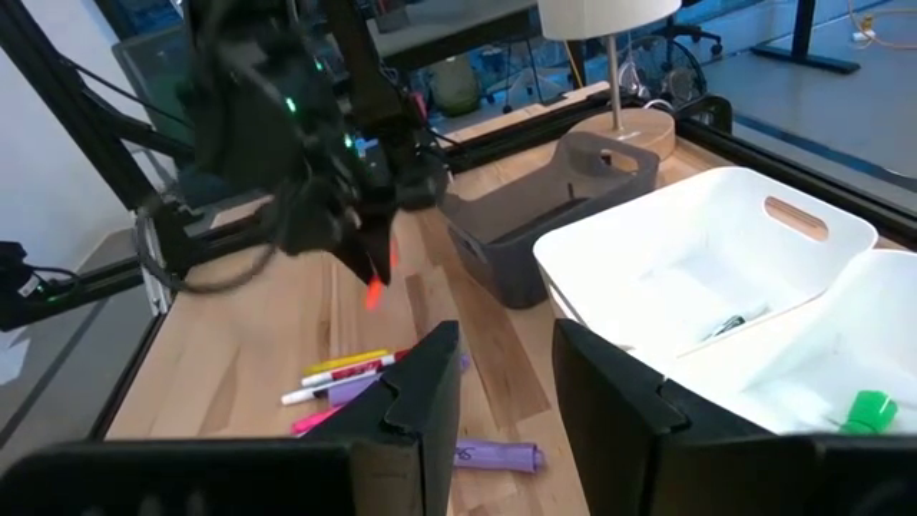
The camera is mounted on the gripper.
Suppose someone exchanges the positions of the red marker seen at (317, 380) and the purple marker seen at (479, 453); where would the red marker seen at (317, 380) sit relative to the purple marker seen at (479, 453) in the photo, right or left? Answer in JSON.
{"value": "right"}
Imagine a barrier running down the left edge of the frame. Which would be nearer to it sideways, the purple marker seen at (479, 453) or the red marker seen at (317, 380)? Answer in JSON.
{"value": "the red marker"}
